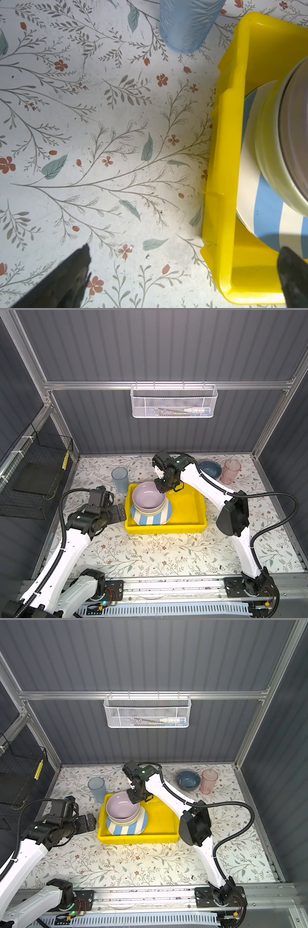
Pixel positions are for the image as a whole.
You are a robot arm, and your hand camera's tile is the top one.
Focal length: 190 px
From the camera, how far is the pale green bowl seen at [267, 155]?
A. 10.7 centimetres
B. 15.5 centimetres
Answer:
B
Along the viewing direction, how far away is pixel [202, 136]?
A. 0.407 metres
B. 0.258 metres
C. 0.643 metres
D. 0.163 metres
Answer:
B
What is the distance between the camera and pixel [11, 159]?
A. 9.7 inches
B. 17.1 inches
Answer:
A
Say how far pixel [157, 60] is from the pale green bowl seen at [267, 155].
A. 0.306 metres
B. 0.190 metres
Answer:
B
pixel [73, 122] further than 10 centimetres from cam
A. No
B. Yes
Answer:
B
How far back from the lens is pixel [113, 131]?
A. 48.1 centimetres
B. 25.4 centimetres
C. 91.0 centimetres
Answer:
B
